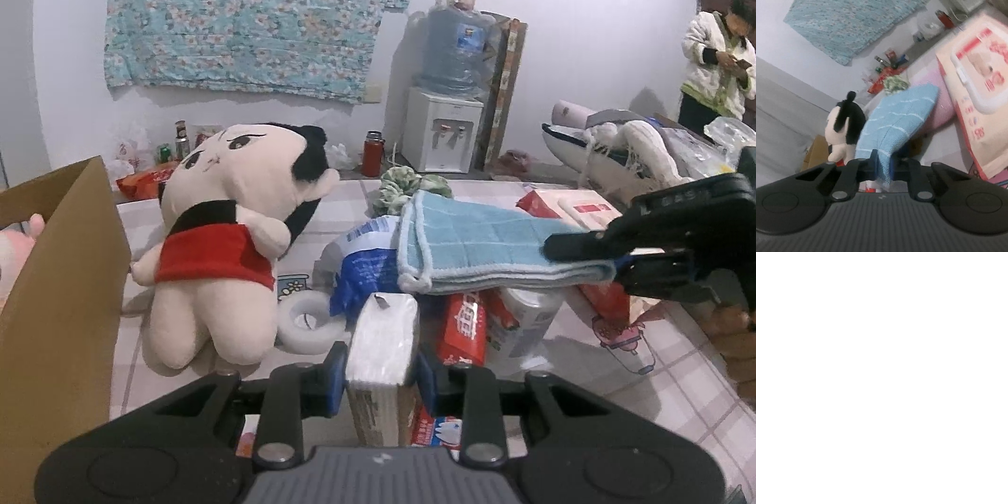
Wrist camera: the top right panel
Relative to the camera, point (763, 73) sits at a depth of 114.2 cm.
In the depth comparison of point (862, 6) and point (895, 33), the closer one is point (862, 6).
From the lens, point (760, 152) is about 110.6 cm away.
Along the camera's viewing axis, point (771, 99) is 123.4 cm out.
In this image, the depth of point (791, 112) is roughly 138.1 cm.
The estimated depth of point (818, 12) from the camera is 109.4 cm.
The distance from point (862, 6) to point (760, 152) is 182.9 cm.
